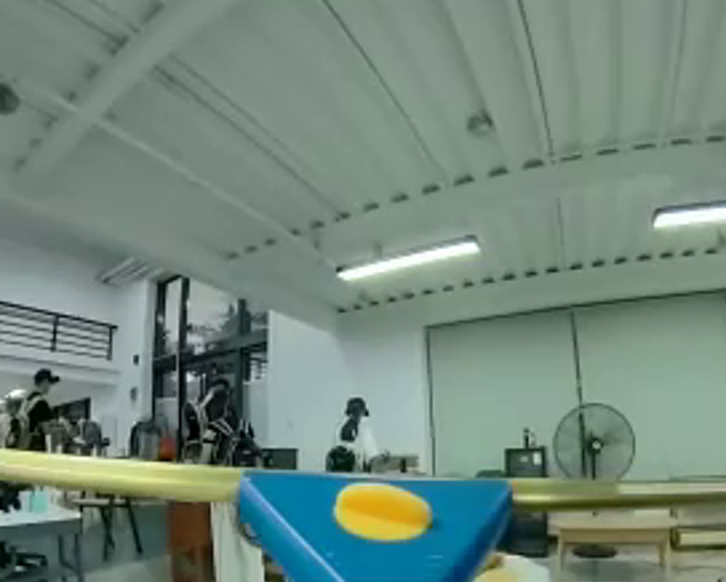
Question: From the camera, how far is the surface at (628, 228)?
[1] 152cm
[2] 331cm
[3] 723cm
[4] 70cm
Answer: 2

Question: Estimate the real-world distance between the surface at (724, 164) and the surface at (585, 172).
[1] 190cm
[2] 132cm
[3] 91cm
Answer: 3

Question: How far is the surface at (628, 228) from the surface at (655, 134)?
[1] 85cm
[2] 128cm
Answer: 2

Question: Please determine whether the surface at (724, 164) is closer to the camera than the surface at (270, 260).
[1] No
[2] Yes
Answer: 2

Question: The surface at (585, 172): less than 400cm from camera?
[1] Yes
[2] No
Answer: 1

